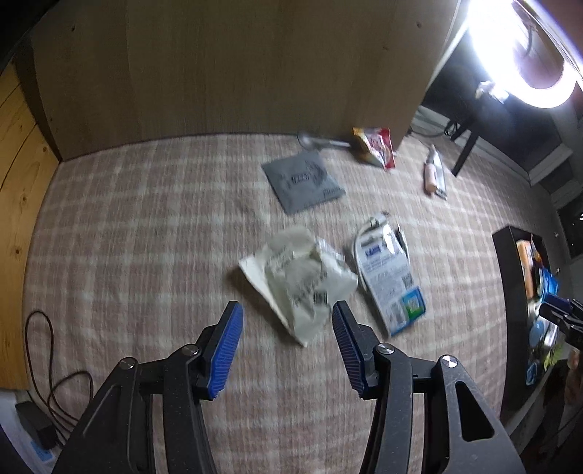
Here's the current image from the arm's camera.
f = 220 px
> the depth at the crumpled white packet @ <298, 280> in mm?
185 millimetres
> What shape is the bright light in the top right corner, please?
A ring
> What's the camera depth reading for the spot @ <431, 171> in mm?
290 millimetres
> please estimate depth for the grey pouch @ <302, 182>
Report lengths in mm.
238 millimetres
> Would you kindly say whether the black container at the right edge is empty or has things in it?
It has things in it
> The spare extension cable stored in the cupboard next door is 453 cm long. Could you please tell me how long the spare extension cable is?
453 cm
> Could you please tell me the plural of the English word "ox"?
Oxen
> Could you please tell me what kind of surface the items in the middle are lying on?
They are lying on a table covered with a checked cloth.
